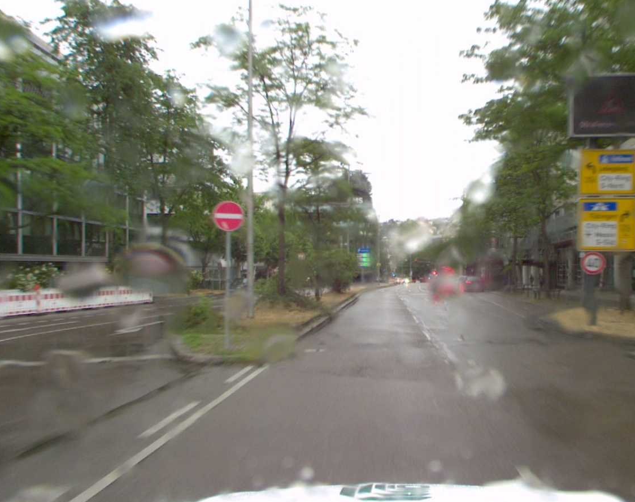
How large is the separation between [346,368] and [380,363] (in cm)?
73

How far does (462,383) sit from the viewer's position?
7832 millimetres

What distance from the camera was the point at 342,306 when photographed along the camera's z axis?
2942 centimetres

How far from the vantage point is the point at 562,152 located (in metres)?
18.8

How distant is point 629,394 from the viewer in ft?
22.0

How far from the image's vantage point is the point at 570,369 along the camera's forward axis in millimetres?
8601

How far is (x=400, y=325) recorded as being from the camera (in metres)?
18.1

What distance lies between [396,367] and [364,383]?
1.45 m

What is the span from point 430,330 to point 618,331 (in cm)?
539

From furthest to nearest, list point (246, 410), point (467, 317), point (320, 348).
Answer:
point (467, 317) > point (320, 348) > point (246, 410)

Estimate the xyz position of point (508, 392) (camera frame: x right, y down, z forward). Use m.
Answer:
(2.61, 1.90, 7.12)

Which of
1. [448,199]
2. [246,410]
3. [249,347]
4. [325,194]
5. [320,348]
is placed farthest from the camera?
[448,199]

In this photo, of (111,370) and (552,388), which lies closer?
(552,388)

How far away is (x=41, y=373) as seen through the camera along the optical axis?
10.2 meters

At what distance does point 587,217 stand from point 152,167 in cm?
3978

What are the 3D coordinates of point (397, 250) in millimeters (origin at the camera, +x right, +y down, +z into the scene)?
(10077, -14, 66117)

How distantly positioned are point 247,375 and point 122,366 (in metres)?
2.75

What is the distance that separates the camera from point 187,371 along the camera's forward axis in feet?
33.2

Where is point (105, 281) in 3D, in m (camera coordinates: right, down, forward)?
(-13.70, 2.10, 38.01)

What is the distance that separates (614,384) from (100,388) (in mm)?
7554

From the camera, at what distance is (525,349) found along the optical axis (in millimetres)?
11164

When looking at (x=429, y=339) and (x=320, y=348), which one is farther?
(x=429, y=339)

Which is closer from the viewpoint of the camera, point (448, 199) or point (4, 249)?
point (448, 199)
